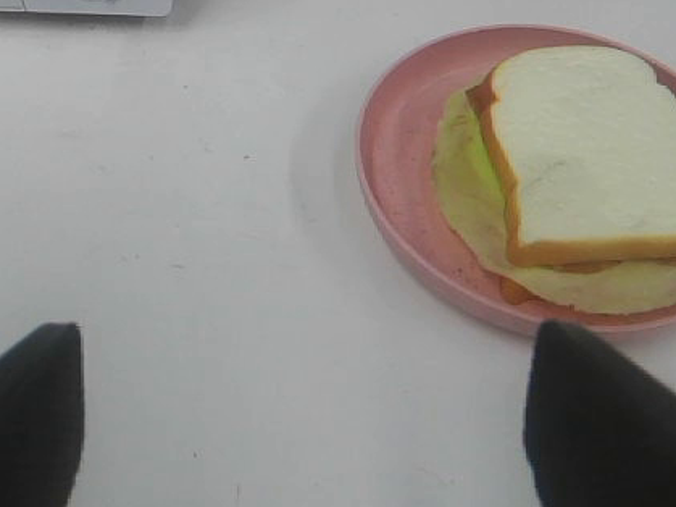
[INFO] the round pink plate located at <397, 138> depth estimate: 45.6 centimetres.
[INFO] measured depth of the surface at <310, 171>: 44.8 centimetres.
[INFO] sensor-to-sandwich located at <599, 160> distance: 39.8 centimetres.
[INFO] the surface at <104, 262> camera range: 41.0 centimetres.
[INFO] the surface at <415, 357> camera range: 38.7 centimetres.
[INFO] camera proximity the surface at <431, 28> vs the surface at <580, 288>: The surface at <580, 288>.
